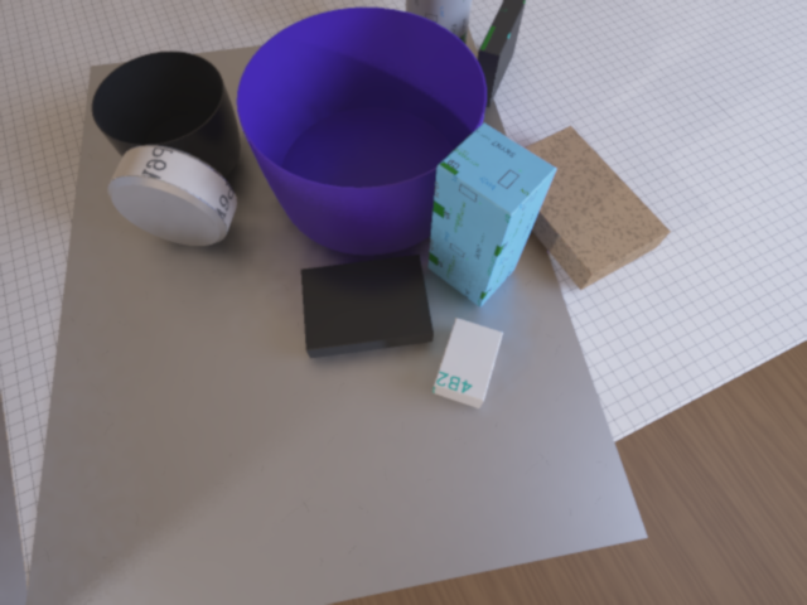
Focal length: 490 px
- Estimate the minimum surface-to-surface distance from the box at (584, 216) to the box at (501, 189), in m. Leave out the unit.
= 0.035
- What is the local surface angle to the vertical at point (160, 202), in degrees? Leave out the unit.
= 0
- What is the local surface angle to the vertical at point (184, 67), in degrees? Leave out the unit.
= 1
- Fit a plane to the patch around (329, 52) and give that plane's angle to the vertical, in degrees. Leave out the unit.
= 3
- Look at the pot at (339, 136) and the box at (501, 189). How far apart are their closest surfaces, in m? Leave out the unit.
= 0.010
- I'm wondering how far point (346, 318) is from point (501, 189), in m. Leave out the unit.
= 0.148
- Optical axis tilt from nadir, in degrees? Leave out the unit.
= 25
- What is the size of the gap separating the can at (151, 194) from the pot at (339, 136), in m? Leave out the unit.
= 0.026
